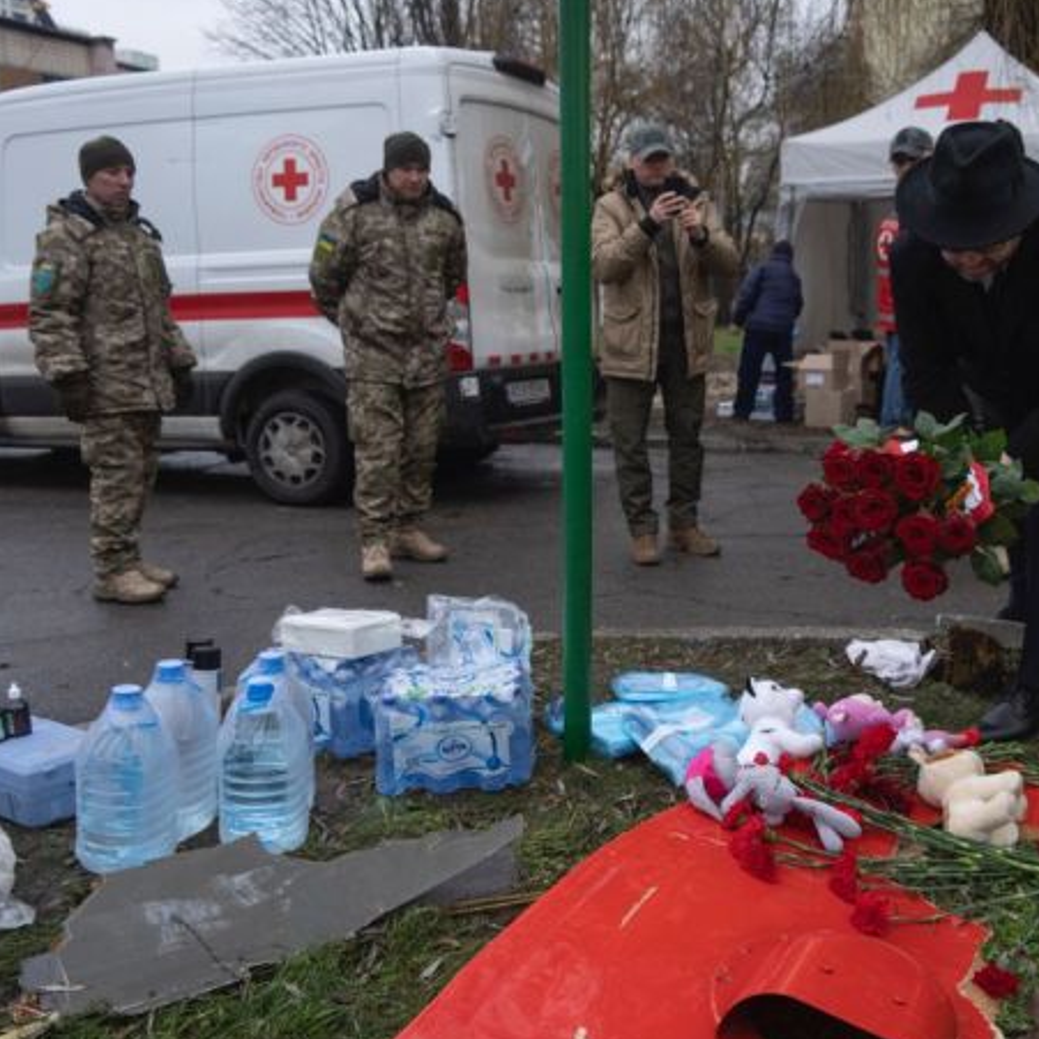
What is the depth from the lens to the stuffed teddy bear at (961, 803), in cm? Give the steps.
Edge pixels: (919, 796), (1026, 796)
Physical span parallel to the image plane ≈ 25.1 cm
Apparent span = 1026 − 919 = 107 px
Focal length ≈ 1320 px
Depth = focal length × physical span ÷ apparent span = 1320 × 25.1 ÷ 107 = 309.6 cm
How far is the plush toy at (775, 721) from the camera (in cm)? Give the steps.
Edge pixels: (742, 721), (821, 722)
Physical span parallel to the image plane ≈ 21.6 cm
Apparent span = √((821 − 742)² + (722 − 721)²) = 79 px
Depth = focal length × physical span ÷ apparent span = 1320 × 21.6 ÷ 79 = 360.9 cm
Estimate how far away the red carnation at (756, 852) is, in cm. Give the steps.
Edge pixels: (747, 817), (772, 881)
Physical span parallel to the image plane ≈ 15.1 cm
Apparent span = √((772 − 747)² + (881 − 817)²) = 69 px
Depth = focal length × physical span ÷ apparent span = 1320 × 15.1 ÷ 69 = 288.9 cm
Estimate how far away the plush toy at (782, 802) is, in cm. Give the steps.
Edge pixels: (731, 786), (861, 832)
Physical span parallel to the image plane ≈ 32.3 cm
Apparent span = √((861 − 731)² + (832 − 786)²) = 138 px
Depth = focal length × physical span ÷ apparent span = 1320 × 32.3 ÷ 138 = 309.0 cm
